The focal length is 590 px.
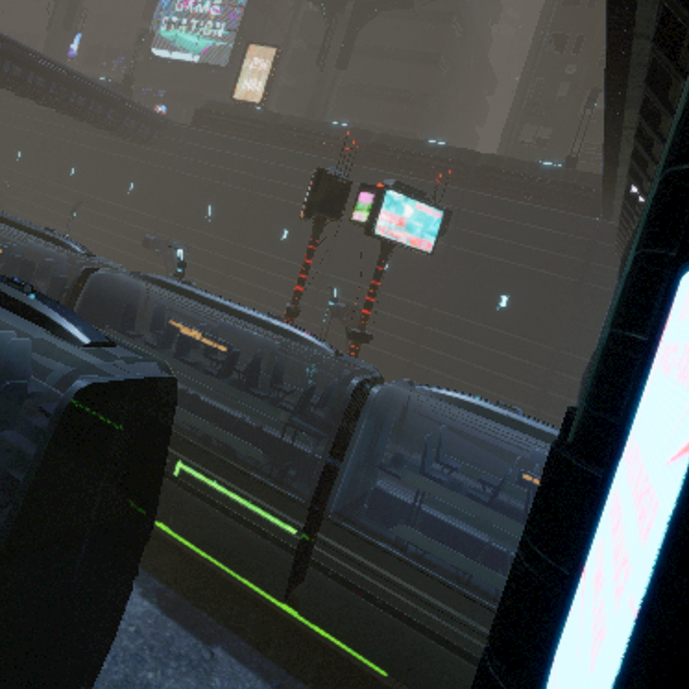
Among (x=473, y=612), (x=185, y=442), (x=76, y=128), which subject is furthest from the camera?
(x=76, y=128)

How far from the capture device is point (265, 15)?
156ft

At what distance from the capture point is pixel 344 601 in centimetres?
1223

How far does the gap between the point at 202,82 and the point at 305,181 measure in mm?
22583

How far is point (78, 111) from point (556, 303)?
2641 cm

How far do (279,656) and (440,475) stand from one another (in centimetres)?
501

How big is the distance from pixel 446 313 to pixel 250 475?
18254 millimetres

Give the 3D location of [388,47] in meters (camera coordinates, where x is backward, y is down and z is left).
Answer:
(-42.20, -22.41, -3.29)

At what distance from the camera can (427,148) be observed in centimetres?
2996

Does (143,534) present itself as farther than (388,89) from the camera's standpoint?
No

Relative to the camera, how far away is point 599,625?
40.0 inches

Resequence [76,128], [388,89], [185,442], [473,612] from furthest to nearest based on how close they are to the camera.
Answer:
[388,89]
[76,128]
[185,442]
[473,612]

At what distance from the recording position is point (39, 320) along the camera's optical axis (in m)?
7.57

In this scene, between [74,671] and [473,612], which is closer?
[74,671]

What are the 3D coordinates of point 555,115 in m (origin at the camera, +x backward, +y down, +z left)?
(-36.23, -14.31, -12.91)

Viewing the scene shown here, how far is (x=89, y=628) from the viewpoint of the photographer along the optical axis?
8432 millimetres

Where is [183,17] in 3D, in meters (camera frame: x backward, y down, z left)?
(-47.37, -28.68, 14.09)

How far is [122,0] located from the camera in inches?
2207

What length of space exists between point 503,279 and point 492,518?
18.7 m

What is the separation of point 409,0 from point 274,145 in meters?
11.8

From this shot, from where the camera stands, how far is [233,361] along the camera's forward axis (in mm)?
13982

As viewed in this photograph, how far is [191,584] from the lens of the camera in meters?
14.1

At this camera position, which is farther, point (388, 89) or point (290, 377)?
point (388, 89)
